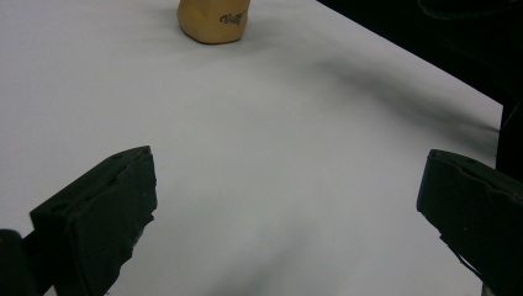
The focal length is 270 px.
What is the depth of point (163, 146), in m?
0.197
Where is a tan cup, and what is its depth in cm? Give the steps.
Position in the image: (212, 21)
Opposite edges: (179, 22), (246, 22)
Apparent span = 246 − 179 = 67 px
Actual span ≈ 7.9 cm
Depth = focal length × actual span / apparent span = 270 × 7.9 / 67 = 31.8 cm
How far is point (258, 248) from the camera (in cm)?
16.4
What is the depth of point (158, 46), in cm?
28.8
